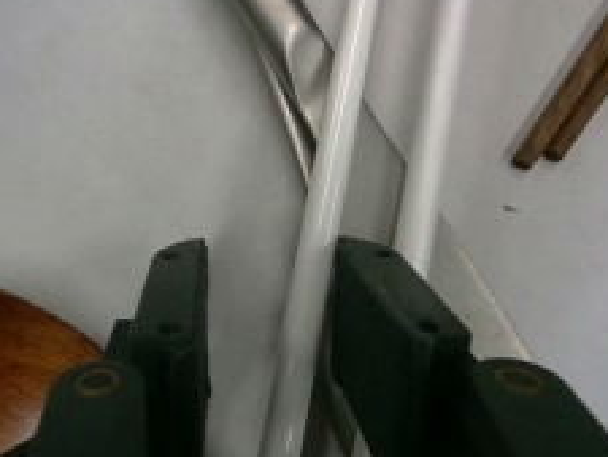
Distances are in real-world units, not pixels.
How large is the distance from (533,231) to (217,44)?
8.1cm

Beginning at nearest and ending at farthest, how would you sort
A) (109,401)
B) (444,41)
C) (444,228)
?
(109,401) < (444,228) < (444,41)

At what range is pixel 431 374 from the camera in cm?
7.2

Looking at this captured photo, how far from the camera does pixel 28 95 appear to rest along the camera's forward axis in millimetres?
111

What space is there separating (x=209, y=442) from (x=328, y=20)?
0.302 ft

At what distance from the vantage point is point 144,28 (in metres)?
0.118

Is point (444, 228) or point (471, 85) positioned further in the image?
point (471, 85)

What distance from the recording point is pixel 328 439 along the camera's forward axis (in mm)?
116

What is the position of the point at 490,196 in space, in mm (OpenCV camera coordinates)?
(40, -7, 137)

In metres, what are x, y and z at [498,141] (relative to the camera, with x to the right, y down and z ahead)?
(0.043, -0.019, 0.138)

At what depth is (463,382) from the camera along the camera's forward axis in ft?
0.235

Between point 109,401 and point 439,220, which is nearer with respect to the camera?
point 109,401

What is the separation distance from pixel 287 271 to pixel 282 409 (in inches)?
1.34

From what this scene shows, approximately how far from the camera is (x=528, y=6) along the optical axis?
0.143 metres

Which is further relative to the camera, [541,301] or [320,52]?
[541,301]

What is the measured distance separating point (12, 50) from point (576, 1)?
0.127 m

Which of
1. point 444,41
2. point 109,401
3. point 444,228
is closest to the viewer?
point 109,401

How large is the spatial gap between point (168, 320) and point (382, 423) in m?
0.032

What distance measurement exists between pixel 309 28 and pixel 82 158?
51 mm

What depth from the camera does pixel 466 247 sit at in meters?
0.134

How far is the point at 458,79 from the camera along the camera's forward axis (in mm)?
137

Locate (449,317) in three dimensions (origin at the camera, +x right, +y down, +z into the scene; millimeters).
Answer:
(18, 11, 76)

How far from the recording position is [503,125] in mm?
139
